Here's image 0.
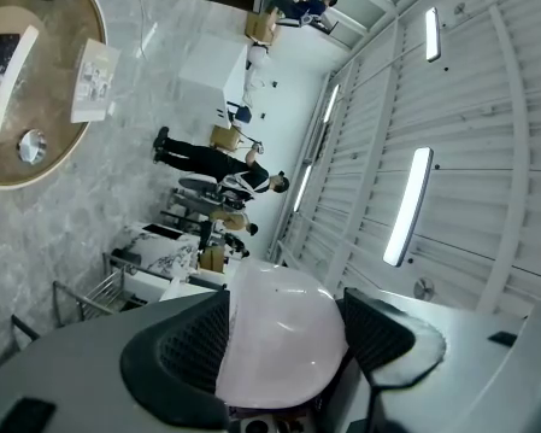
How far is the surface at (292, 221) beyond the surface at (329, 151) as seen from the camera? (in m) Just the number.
1.10
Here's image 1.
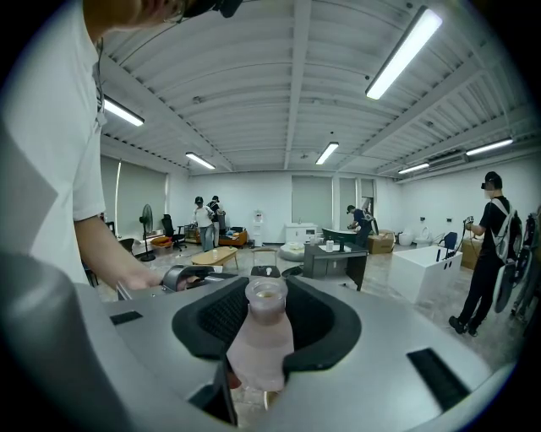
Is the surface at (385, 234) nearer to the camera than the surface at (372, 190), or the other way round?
surface at (385, 234)
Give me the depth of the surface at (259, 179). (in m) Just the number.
4.72
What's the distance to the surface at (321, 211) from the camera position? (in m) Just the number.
4.61
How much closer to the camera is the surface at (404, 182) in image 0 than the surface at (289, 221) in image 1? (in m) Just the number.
2.70
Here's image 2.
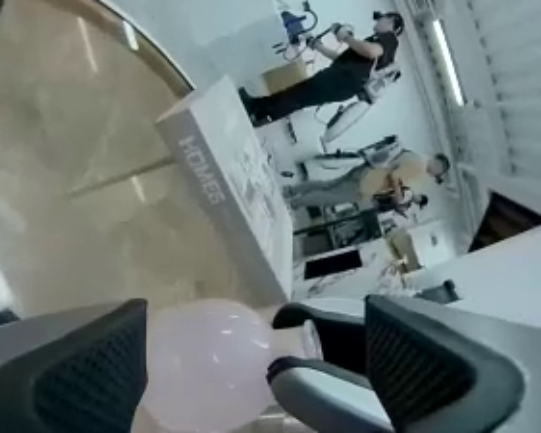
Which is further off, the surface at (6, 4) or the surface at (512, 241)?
surface at (512, 241)
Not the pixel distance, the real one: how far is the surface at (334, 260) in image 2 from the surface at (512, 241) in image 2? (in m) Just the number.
1.98
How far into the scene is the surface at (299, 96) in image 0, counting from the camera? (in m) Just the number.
4.95
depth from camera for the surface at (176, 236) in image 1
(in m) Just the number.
3.67
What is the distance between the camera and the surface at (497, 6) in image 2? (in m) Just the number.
2.34
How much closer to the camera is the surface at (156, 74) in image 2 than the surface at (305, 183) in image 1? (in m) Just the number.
4.39
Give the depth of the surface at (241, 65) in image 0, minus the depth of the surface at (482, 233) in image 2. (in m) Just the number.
-2.18
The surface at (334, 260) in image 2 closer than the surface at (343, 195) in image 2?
Yep.
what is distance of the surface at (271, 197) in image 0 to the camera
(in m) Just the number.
5.21
